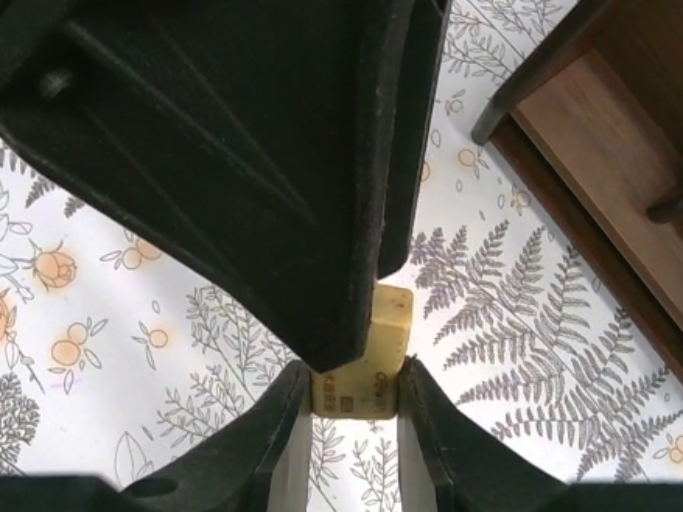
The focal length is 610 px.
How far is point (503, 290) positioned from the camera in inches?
11.36

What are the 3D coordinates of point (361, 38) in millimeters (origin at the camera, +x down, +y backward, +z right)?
(-29, -83, 3)

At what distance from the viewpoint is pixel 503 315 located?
0.940ft

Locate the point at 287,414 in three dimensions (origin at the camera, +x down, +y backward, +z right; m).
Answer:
(0.027, -0.103, -0.009)

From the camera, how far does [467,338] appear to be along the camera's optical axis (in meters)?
0.284

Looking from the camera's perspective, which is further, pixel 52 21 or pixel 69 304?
pixel 69 304

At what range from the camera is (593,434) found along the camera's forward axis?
278 millimetres

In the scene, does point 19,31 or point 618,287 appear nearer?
point 19,31

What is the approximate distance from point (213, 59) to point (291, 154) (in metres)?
0.018

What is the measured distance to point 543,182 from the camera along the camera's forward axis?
28.5 cm

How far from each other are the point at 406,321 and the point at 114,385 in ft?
0.641

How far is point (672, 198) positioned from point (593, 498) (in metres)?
0.234

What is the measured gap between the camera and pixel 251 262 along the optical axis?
11.3 cm

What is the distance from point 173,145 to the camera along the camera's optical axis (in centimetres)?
10.3

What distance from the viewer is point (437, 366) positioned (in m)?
0.282

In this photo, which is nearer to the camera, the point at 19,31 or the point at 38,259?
the point at 19,31

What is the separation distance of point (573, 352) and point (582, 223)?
0.200 feet

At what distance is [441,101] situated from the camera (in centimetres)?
30.3

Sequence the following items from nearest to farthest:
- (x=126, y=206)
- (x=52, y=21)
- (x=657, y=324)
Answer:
1. (x=52, y=21)
2. (x=126, y=206)
3. (x=657, y=324)

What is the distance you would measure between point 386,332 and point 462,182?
0.185 meters

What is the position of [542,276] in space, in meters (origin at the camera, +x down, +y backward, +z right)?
(0.010, -0.290, 0.096)

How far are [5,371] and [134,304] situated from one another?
6.5cm

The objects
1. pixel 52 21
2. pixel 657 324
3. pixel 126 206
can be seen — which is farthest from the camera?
pixel 657 324
